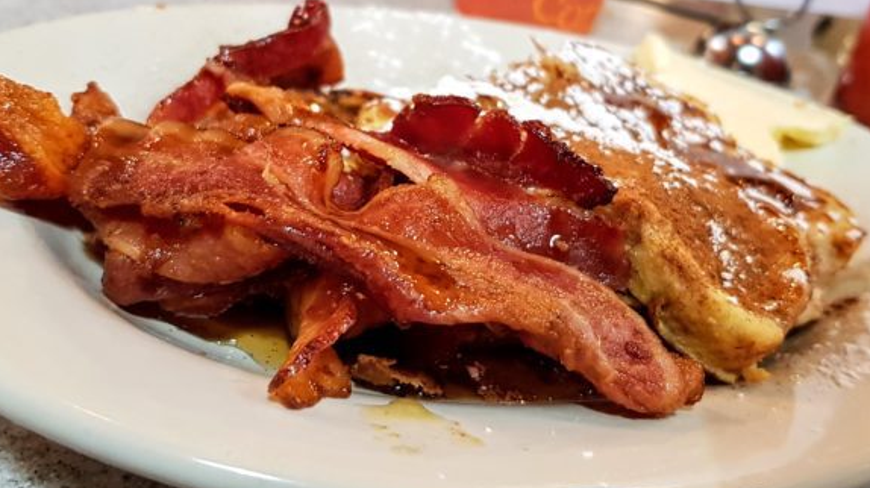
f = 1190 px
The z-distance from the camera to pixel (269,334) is 30 centimetres.
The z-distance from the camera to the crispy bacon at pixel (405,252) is 27 centimetres.
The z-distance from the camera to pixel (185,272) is 27 centimetres.
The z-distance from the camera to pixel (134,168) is 29 centimetres.
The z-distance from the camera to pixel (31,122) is 28 centimetres.
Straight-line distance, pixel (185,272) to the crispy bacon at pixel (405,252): 5 centimetres.
